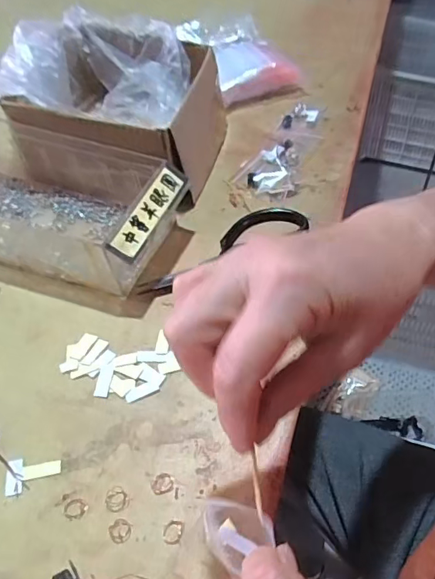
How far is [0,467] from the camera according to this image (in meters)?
0.364

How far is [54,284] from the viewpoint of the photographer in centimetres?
48.7

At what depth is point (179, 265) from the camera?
1.644ft

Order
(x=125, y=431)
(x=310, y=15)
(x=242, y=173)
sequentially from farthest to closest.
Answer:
(x=310, y=15), (x=242, y=173), (x=125, y=431)

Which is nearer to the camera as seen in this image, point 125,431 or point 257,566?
point 257,566

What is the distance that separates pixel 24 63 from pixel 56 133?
0.076m

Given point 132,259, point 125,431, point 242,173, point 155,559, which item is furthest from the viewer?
point 242,173

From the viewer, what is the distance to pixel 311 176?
22.49 inches

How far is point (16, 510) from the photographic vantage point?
340mm

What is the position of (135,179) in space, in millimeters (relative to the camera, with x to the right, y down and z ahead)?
(-74, -99, 511)

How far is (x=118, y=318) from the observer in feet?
1.496

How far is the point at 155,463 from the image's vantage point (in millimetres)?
350

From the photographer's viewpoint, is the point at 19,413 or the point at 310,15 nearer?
the point at 19,413

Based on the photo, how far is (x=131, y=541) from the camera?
311 mm

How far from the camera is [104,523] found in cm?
32.2

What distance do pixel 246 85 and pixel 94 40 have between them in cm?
18.0

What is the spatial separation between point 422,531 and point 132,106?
1.944 feet

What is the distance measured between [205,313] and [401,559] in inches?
15.90

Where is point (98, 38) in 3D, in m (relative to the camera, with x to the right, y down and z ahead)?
(-0.123, -0.268, 0.631)

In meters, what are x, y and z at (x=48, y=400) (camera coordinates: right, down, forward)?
(-0.137, 0.097, 0.402)

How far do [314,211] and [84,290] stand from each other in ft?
0.828

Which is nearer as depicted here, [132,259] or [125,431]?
[125,431]

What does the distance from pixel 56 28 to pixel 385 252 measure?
1.769 feet
